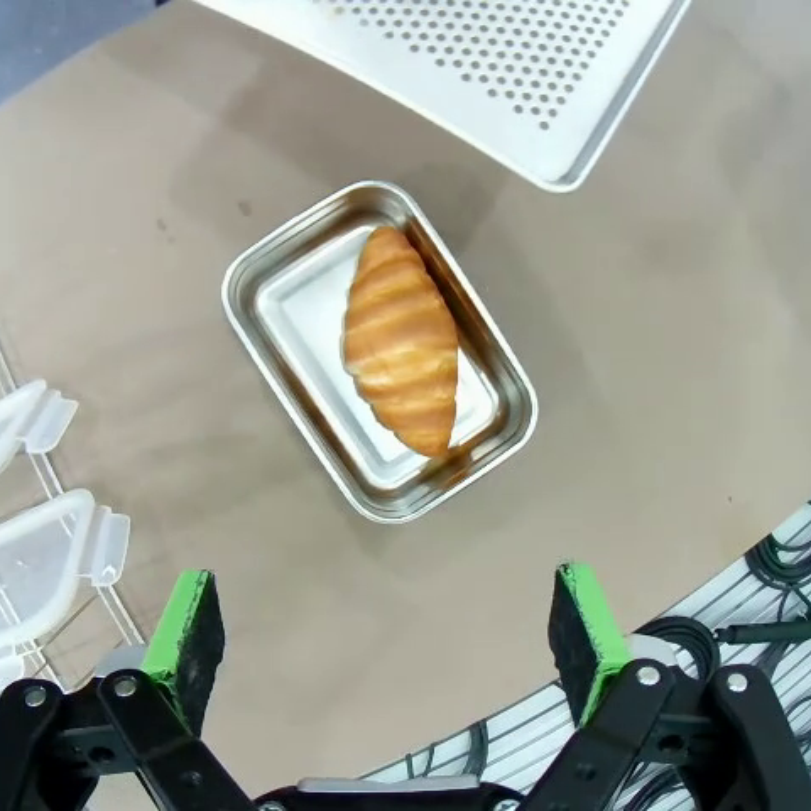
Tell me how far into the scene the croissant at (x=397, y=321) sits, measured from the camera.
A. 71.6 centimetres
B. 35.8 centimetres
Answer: B
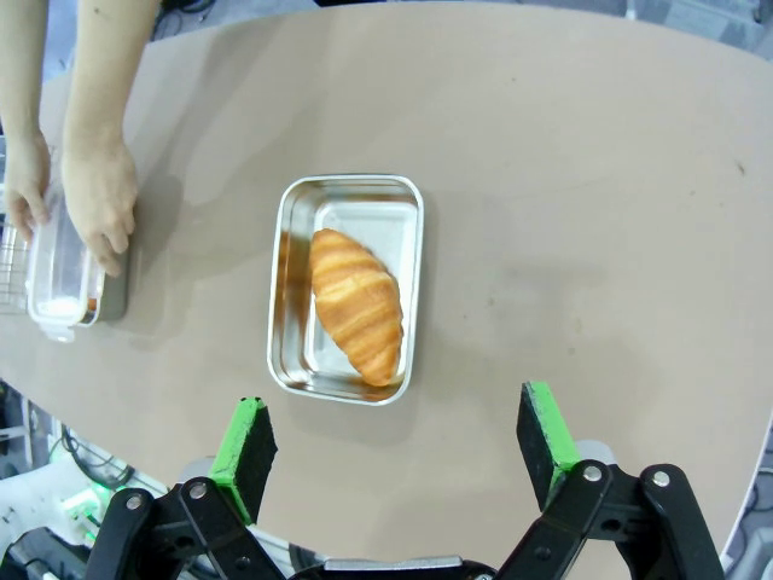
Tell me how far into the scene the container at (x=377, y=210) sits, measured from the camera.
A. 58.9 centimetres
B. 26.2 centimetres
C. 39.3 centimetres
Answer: C
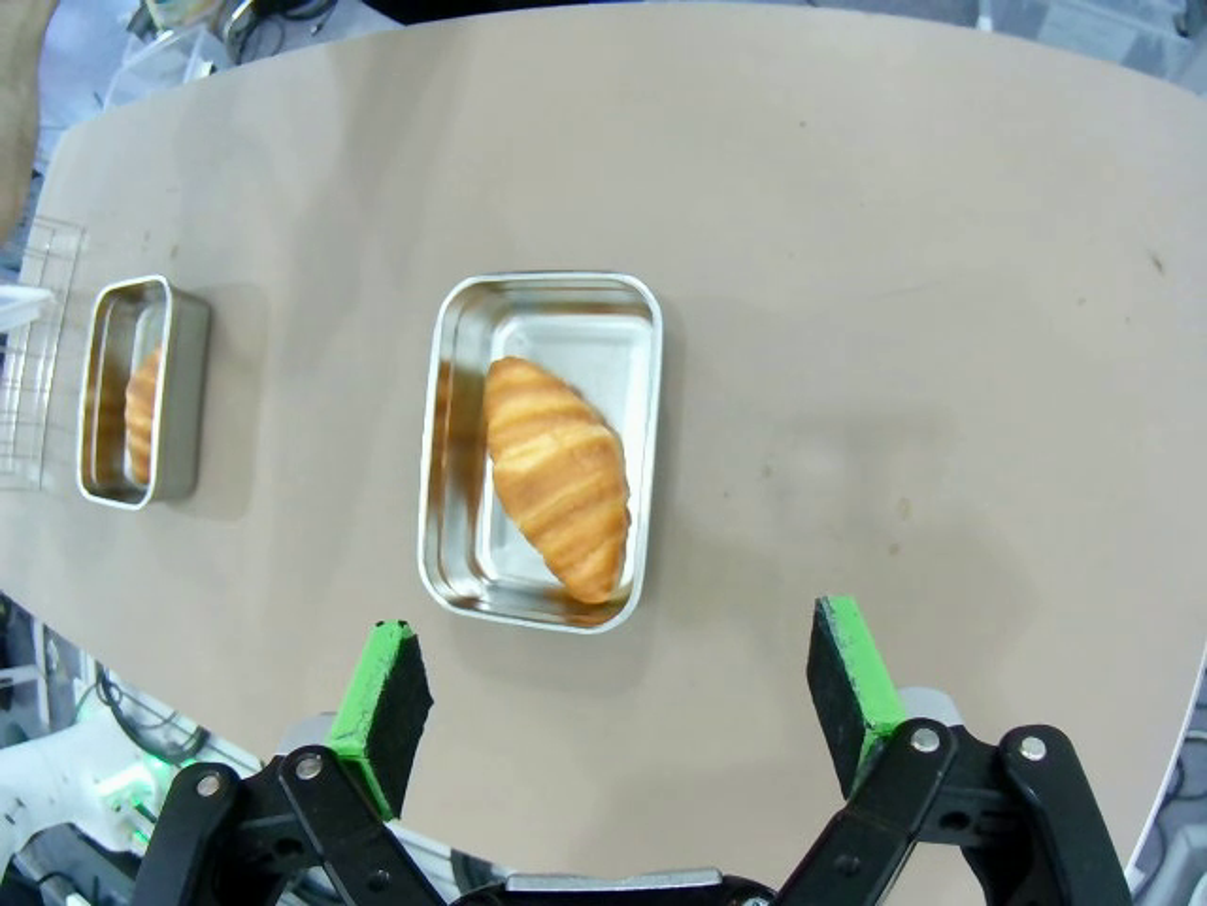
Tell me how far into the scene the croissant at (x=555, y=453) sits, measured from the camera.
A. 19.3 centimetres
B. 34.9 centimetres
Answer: B
